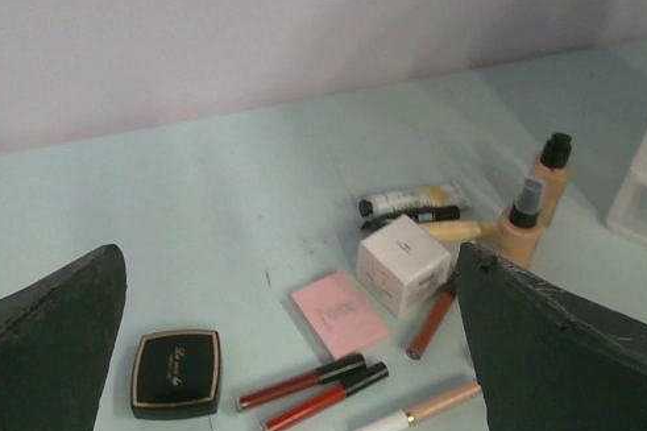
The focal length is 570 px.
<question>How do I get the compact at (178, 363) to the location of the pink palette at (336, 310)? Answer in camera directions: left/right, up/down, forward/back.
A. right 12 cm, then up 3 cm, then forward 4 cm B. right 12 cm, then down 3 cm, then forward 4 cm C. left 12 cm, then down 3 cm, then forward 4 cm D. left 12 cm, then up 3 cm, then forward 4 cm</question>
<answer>A</answer>
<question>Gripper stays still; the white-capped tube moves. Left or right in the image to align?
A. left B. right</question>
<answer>A</answer>
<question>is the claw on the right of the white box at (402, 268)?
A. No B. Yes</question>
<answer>A</answer>
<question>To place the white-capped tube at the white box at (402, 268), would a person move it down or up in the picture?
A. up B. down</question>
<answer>A</answer>
